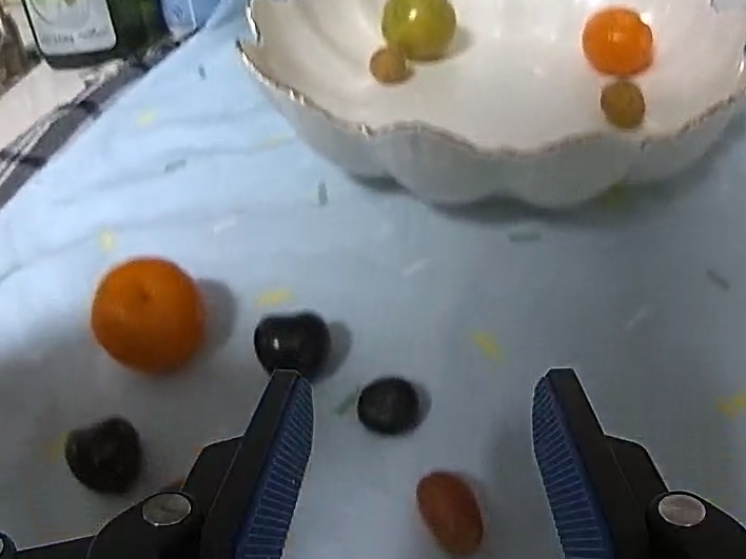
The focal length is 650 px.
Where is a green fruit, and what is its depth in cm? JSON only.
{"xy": [421, 20], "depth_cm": 38.5}
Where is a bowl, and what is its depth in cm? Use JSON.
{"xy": [497, 120], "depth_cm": 35.7}
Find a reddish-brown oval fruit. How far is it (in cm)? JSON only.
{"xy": [451, 510], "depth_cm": 18.2}
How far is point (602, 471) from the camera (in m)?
0.081
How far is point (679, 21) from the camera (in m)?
0.370
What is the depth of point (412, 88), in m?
0.386
